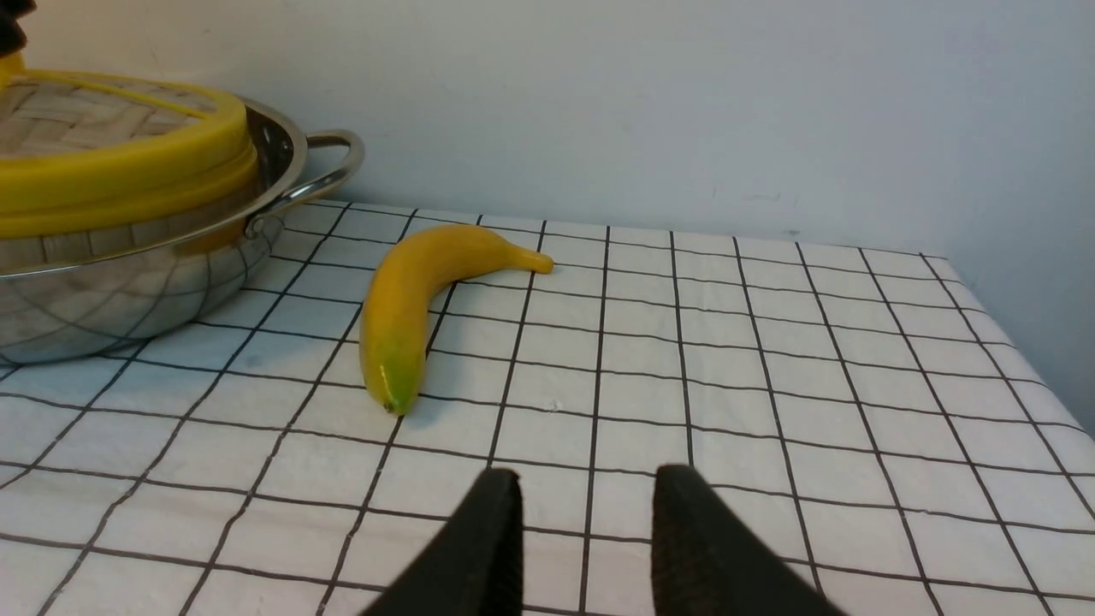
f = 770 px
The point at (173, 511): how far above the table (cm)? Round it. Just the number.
0

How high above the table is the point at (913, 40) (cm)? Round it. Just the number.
15

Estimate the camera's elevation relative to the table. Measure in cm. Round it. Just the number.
25

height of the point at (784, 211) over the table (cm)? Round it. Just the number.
2

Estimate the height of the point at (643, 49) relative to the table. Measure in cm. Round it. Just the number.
13

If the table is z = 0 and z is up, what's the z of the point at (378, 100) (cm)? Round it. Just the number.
8

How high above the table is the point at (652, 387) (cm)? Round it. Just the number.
0

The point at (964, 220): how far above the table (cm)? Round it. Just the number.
3

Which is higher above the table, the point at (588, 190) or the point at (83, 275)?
point at (83, 275)

